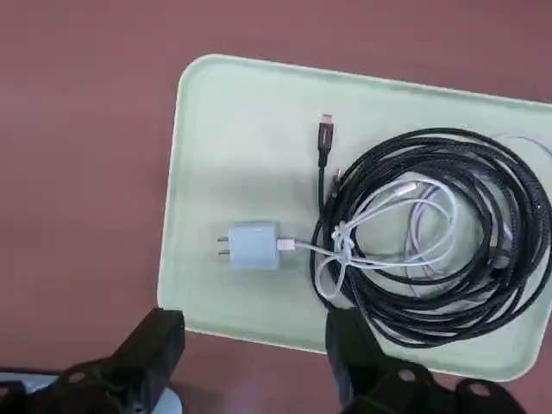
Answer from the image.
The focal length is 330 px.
> Is the charger located at [253, 246] small enough across to fit a 30 mm opening?
nope
> Guess how far the green tray located at [232, 129] is from the lens. [mm]
314 mm
